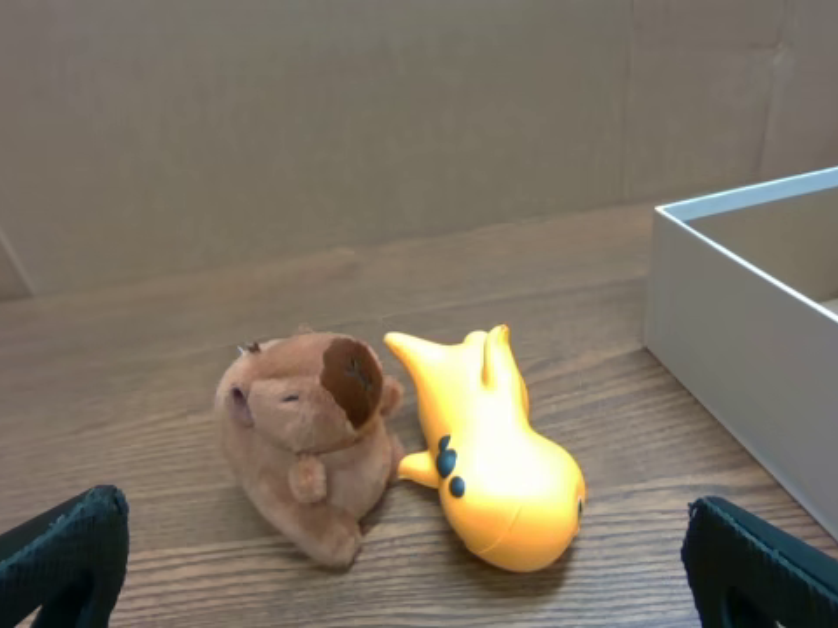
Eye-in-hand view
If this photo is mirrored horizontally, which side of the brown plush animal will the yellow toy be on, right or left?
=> Left
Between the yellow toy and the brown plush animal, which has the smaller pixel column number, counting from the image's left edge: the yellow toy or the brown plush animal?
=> The brown plush animal
